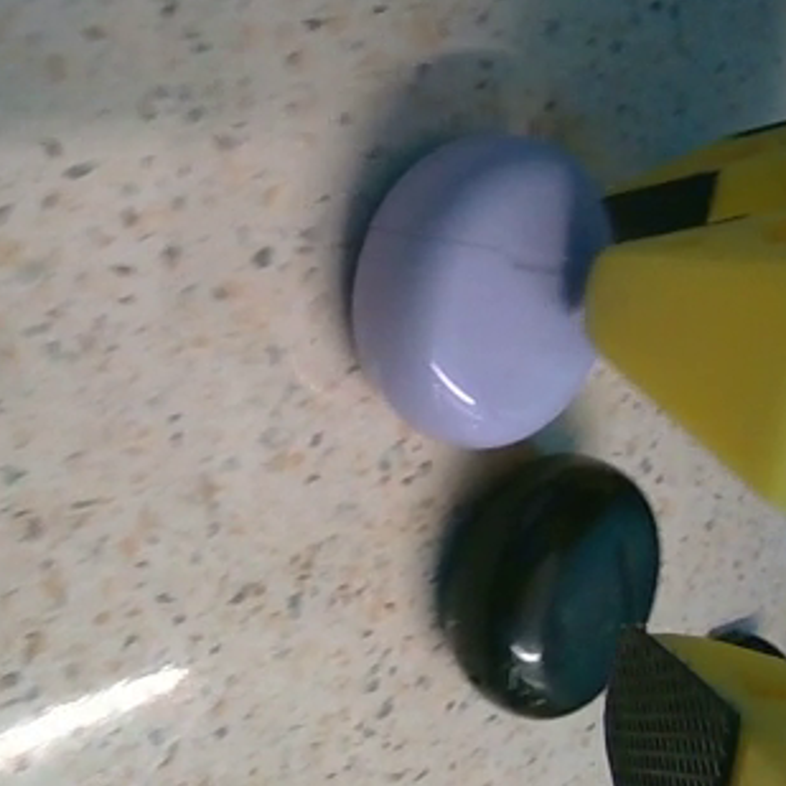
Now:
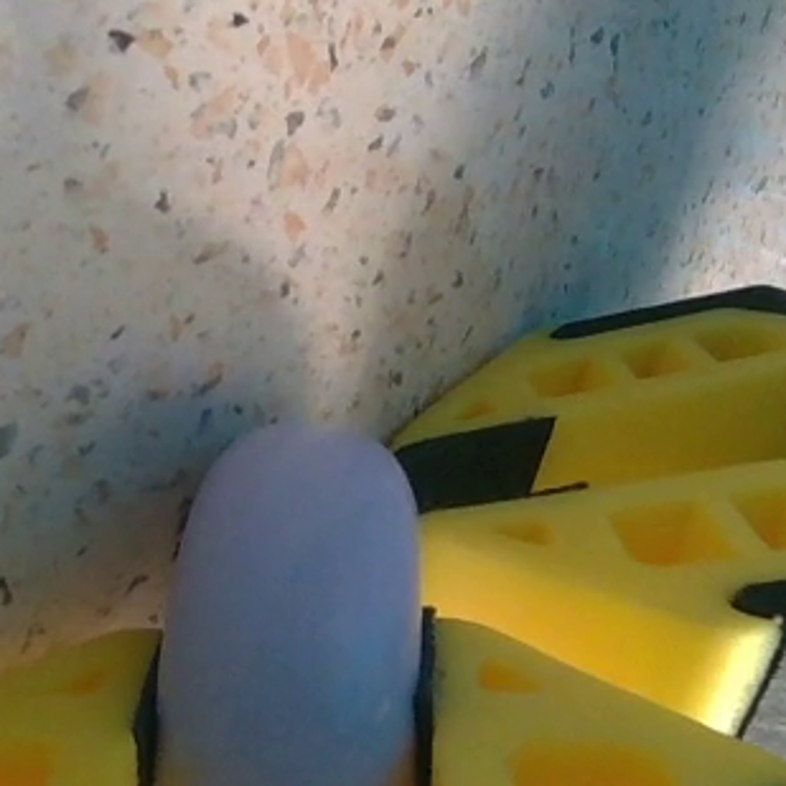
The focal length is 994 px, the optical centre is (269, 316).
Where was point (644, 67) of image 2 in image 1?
[708, 26]
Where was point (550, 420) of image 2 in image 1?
moved
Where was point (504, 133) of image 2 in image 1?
[584, 78]
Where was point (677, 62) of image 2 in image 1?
[742, 21]
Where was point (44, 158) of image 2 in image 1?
[276, 92]
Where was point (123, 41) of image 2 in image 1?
[312, 26]
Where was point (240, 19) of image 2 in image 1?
[379, 9]
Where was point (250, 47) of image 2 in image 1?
[387, 25]
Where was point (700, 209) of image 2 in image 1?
out of view
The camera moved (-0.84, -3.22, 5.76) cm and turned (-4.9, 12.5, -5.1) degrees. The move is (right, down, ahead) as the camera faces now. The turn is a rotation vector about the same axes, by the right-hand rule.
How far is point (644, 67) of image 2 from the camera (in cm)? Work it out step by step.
Match in image 1: (708, 26)
Lens distortion: small
With the camera's turn undone = (708, 26) rotated by (4.9, -12.5, 5.1) degrees = (502, -15)
Shift in x = 502 - 644 = -142 px
Pixels from centre = 502 - 269 = 233 px
Depth = (focal length × move right - pixels from centre × move ahead) / shift = (994 × (-0.84) - 233 × 5.76) / (-142) = (-834.96 - 1342.08) / (-142) = -2177.04 / (-142) = 15.3 cm
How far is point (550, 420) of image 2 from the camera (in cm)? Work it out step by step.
Match in image 1: it moved, so can't triangulate
Depth by eye ≈ 12.3 cm
